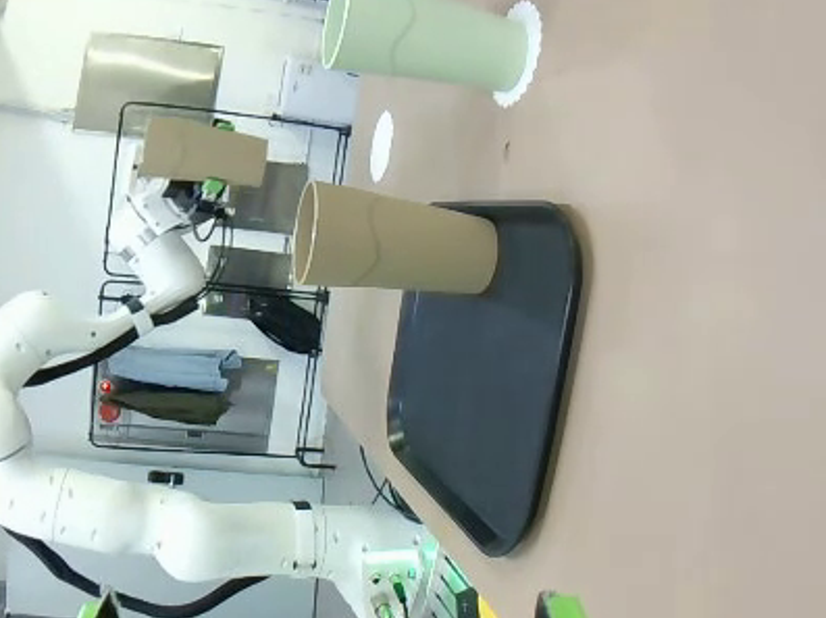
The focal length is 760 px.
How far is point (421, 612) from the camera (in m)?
1.043
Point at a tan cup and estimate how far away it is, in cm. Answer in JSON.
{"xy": [358, 238], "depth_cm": 56.3}
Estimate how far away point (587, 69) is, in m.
0.467
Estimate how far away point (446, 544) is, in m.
0.664
